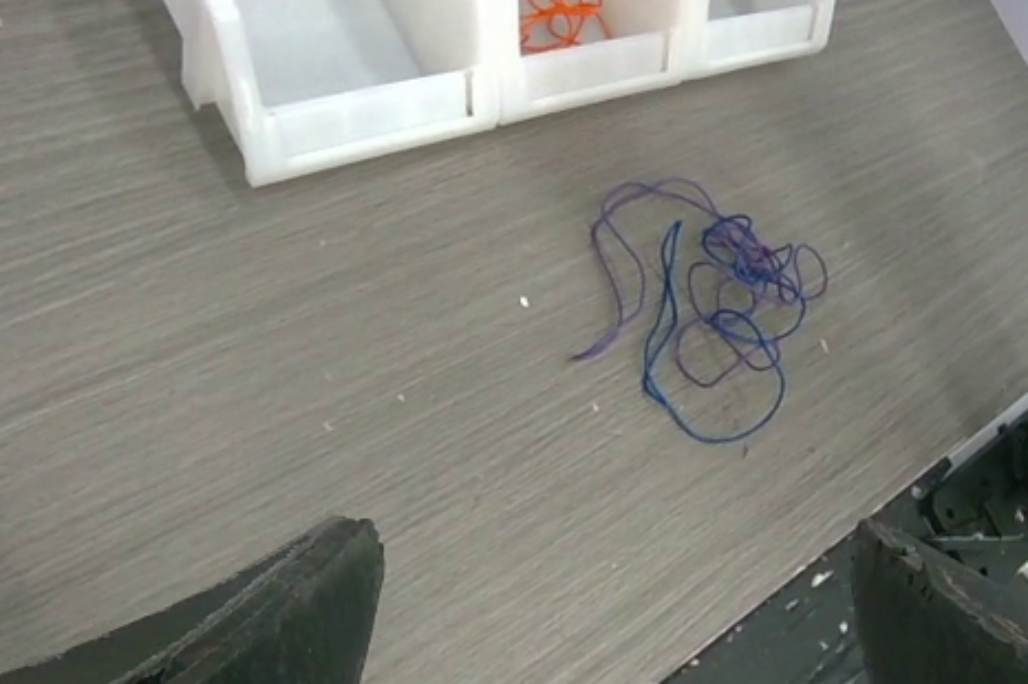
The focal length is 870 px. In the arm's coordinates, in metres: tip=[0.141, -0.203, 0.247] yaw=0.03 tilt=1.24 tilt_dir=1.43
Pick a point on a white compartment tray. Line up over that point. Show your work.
White compartment tray: pixel (349, 27)
Spot straight below the gripper: (360, 645)
Error right in the picture: about -0.034 m
Error up in the picture: about 0.289 m
Picture right, in the arm's axes = (cos(yaw), sin(yaw)) = (cos(0.03), sin(0.03)) = (1.000, 0.030)
Picture up, in the arm's axes = (-sin(yaw), cos(yaw)) = (-0.030, 1.000)
Move = error right * picture right + error up * picture up = -0.034 * (1.000, 0.030) + 0.289 * (-0.030, 1.000) = (-0.043, 0.288) m
New position = tip + move = (0.141, -0.203) + (-0.043, 0.288) = (0.098, 0.085) m
Length of the move = sqrt((-0.043)^2 + 0.288^2) = 0.291 m
Lined up before moving (within 0.02 m)? 0.291 >= 0.02, so no
